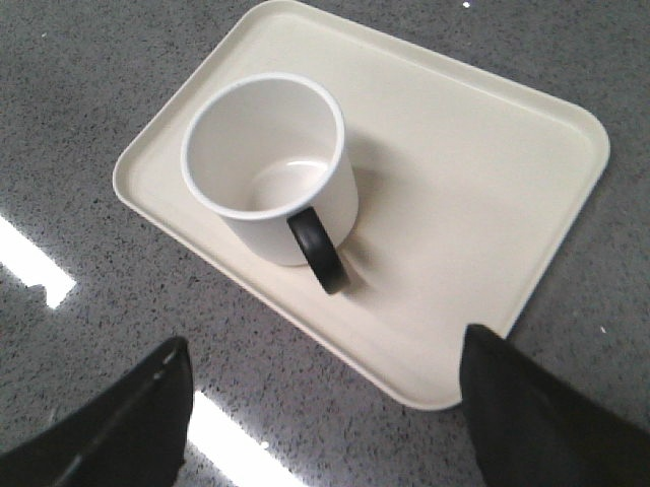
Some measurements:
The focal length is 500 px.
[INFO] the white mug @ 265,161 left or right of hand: left
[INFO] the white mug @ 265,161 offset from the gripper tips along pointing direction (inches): 10
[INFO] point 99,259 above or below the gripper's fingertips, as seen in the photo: above
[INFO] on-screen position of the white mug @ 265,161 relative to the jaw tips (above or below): above
